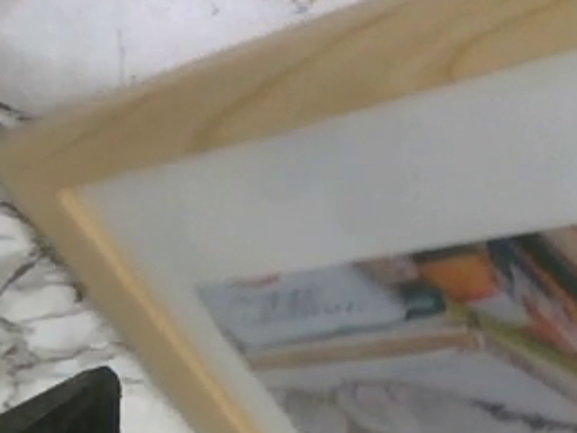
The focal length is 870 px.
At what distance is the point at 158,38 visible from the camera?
0.336 m

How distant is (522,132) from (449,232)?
3.7 centimetres

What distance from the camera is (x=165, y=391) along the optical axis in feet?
1.141

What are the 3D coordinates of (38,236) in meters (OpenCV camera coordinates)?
(-0.086, 0.008, 0.319)

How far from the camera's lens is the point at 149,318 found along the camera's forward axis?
29.5cm

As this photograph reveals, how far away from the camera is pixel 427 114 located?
194 mm

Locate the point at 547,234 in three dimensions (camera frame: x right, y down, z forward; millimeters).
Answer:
(61, 4, 199)

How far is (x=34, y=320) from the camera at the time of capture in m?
0.321

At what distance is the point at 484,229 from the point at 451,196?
0.012 metres

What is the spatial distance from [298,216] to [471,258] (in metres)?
0.048

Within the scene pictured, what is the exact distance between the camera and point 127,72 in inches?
13.04

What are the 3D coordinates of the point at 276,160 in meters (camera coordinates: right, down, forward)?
(-0.002, -0.014, 0.224)

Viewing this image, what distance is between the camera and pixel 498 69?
0.179 meters

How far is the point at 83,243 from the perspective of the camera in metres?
0.287

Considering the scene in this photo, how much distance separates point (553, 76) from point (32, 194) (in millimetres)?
176

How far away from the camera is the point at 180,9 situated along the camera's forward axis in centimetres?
34.0

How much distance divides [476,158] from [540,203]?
0.018 metres
